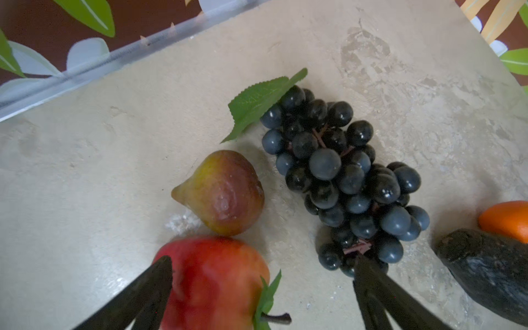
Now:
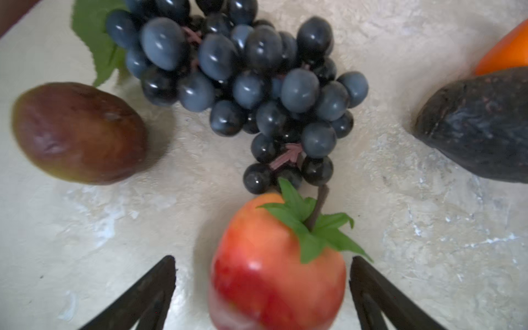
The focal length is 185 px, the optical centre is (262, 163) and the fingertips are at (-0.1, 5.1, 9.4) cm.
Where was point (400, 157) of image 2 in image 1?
[422, 264]
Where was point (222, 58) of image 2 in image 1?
[355, 183]
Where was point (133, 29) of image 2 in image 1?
[280, 119]
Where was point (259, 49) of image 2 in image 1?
[387, 194]
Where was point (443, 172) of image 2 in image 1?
[447, 285]
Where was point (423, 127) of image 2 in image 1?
[447, 253]
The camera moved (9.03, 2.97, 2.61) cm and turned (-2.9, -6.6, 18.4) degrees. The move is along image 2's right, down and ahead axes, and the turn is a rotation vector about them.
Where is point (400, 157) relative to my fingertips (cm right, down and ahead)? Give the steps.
Match in image 1: (422, 264)
Lens distortion: small
Without the rotation = (422, 264) rotated by (2.9, 6.6, -18.4) degrees = (486, 200)
Disparity in x = 486 - 400 = 86 px
Pixels from centre = 486 - 262 = 224 px
Depth = (focal length × move right - pixels from centre × move ahead) / disparity = (185 × 9.03 - 224 × 2.61) / 86 = (1670.55 - 584.64) / 86 = 1085.91 / 86 = 12.6 cm
Right of the camera = (x - centre x) × depth / focal length = (400 - 262) × 12.6 / 185 = 9.4 cm
Down from the camera = (y - centre y) × depth / focal length = (157 - 163) × 12.6 / 185 = -0.4 cm
From the fingertips = (right, down, depth) - fingertips = (9.4, -0.4, 12.6) - (-0.1, 5.1, 9.4) = (9.5, -5.5, 3.2) cm
Between the fingers? no
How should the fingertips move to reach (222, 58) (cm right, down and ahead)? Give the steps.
Match in image 1: (355, 183)
Lens distortion: small
Without the rotation = (355, 183) rotated by (2.9, 6.6, -18.4) degrees = (383, 139)
Disparity in x = 383 - 222 = 161 px
Pixels from centre = 383 - 262 = 121 px
Depth = (focal length × move right - pixels from centre × move ahead) / disparity = (185 × 9.03 - 121 × 2.61) / 161 = (1670.55 - 315.81) / 161 = 1354.74 / 161 = 8.4 cm
Right of the camera ≈ -1.8 cm
Down from the camera ≈ -4.4 cm
From the fingertips = (right, down, depth) - fingertips = (-1.8, -4.4, 8.4) - (-0.1, 5.1, 9.4) = (-1.7, -9.5, -1.0) cm
Between the fingers? no
